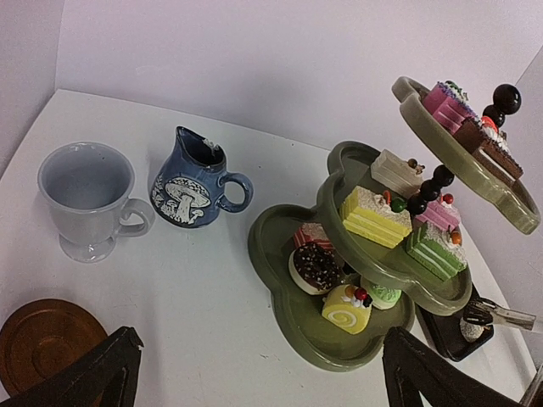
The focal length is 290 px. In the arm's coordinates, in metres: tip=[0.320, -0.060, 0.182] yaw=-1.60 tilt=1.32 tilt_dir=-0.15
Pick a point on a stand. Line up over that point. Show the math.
Stand: pixel (273, 247)
Where the gripper would land: (175, 401)
Error right in the picture: about 0.092 m
Error up in the picture: about 0.205 m
Picture right, in the arm's axes = (cos(yaw), sin(yaw)) = (cos(-1.60), sin(-1.60)) = (-0.029, -1.000)
Picture up, in the arm's axes = (-sin(yaw), cos(yaw)) = (1.000, -0.029)
Move = error right * picture right + error up * picture up = 0.092 * (-0.029, -1.000) + 0.205 * (1.000, -0.029) = (0.202, -0.098) m
Goal = tip + move = (0.320, -0.060) + (0.202, -0.098) = (0.522, -0.158) m
Distance to move = sqrt(0.202^2 + (-0.098)^2) = 0.225 m
Lined up before the move (within 0.02 m)? 0.225 >= 0.02, so no
